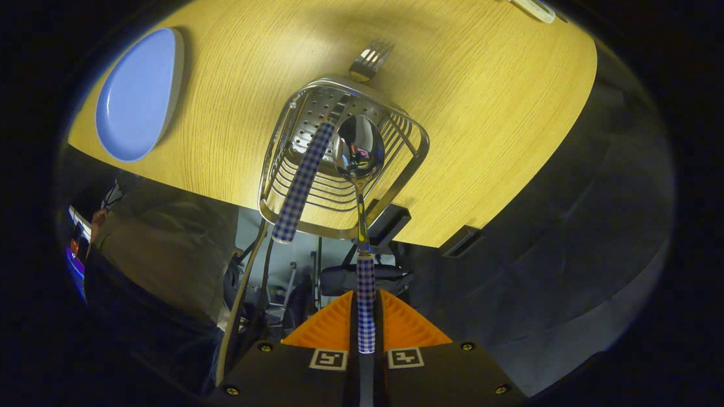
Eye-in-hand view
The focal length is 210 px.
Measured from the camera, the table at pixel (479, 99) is 0.179 m away.
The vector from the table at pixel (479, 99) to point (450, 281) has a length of 0.583 m.
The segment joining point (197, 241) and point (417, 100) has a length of 0.447 m.
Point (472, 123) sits 0.201 m from the camera.
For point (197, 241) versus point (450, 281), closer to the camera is point (197, 241).
